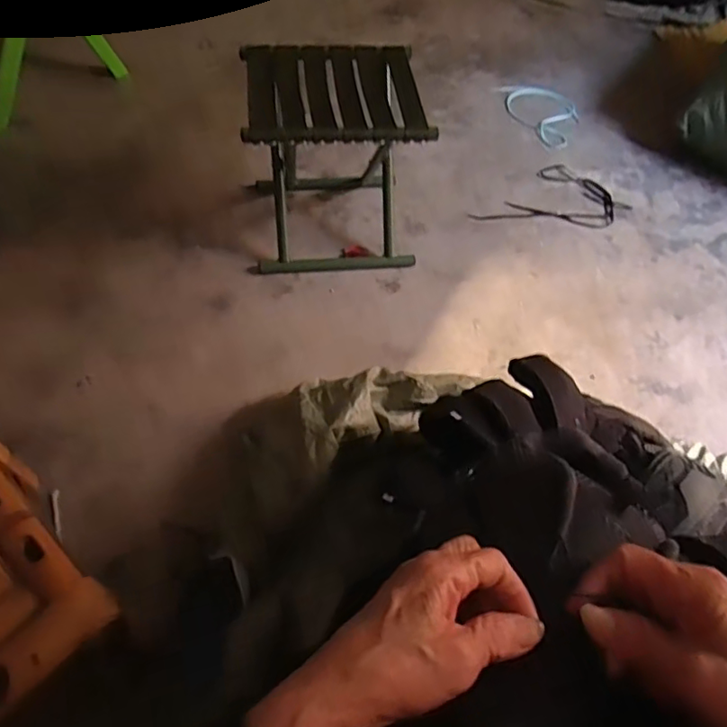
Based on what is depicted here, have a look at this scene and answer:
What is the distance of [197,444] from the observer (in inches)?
33.30

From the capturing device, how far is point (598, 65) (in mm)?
1630

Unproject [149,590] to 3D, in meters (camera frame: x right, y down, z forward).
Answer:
(-0.263, 0.280, 0.699)

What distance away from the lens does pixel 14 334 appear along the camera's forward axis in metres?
0.956

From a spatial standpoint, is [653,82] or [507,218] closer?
[507,218]

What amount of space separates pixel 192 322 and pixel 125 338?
4.48 inches

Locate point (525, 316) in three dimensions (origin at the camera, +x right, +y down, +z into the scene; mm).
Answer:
(311, -91, 1091)

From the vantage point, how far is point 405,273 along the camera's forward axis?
112.3cm

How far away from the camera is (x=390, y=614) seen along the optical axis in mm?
270

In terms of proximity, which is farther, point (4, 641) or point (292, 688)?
point (4, 641)

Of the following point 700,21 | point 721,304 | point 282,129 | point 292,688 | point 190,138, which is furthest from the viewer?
point 700,21

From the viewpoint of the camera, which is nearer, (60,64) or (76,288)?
(76,288)

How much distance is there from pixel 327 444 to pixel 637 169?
110.2 centimetres

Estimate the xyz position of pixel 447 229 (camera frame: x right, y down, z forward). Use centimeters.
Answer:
(17.8, -28.2, 119.8)

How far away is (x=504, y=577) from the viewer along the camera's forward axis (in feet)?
1.007

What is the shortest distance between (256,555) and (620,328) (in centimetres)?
79.4

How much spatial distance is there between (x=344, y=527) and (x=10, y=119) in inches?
48.69

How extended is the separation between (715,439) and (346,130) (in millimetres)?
788

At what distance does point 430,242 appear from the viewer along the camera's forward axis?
3.840 ft

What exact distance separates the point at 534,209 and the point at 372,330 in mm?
515

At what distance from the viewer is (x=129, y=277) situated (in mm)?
1046

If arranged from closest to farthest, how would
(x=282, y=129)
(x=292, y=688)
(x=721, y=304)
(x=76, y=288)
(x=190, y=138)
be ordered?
(x=292, y=688)
(x=282, y=129)
(x=76, y=288)
(x=721, y=304)
(x=190, y=138)

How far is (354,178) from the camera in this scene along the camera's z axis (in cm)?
125.3
